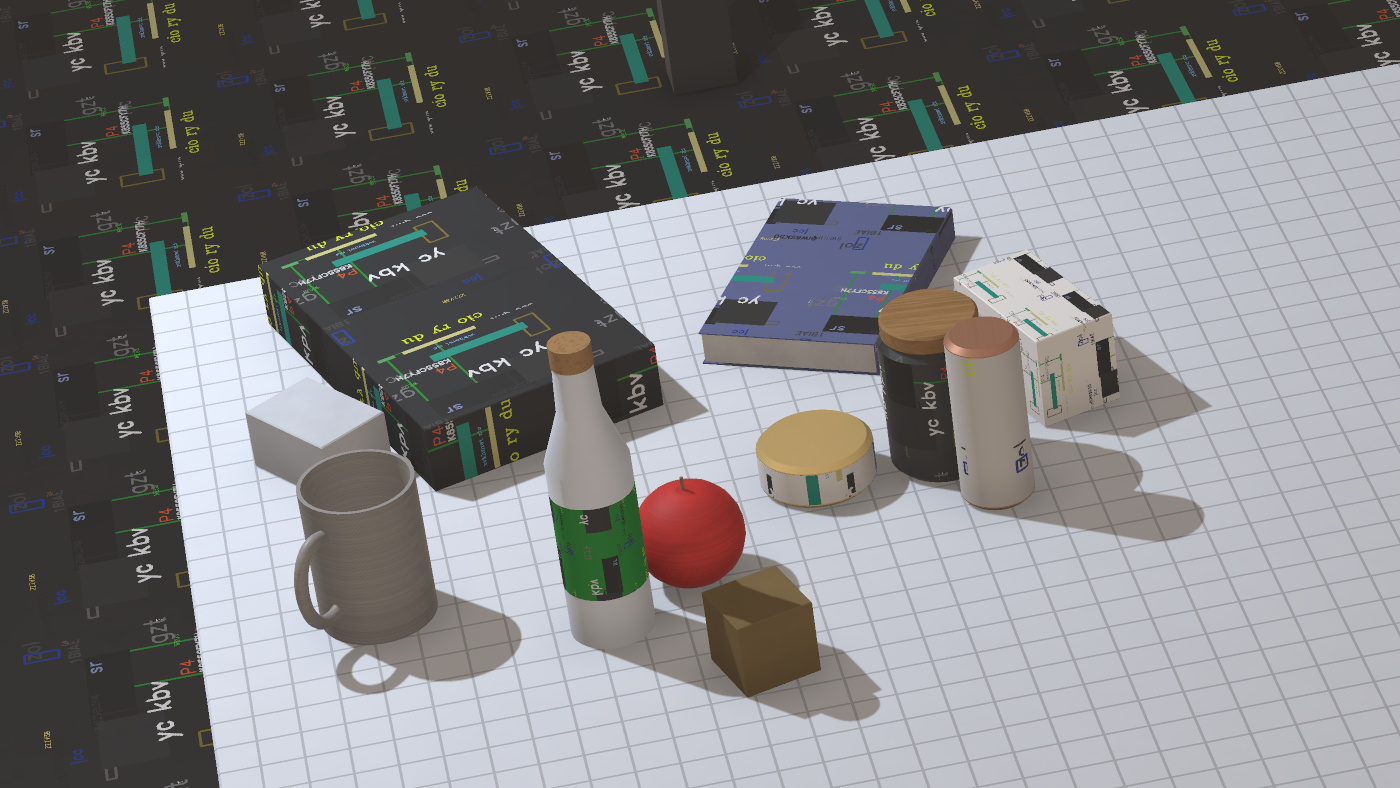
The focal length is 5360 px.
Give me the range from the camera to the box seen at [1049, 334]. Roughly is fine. About 3.9 meters from the camera.
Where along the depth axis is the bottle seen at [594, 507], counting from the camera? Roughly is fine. Estimated at 3.7 meters.
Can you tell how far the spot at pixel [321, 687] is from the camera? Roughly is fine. Maybe 3.7 meters.
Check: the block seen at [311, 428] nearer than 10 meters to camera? Yep.
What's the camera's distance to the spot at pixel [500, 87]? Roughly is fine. Roughly 6.2 meters.
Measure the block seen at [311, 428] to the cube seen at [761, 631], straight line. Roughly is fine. Somewhere around 0.5 meters.
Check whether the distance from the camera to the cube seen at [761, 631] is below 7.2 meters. Yep.
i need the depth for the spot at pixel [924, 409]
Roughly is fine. Roughly 3.8 meters from the viewpoint.
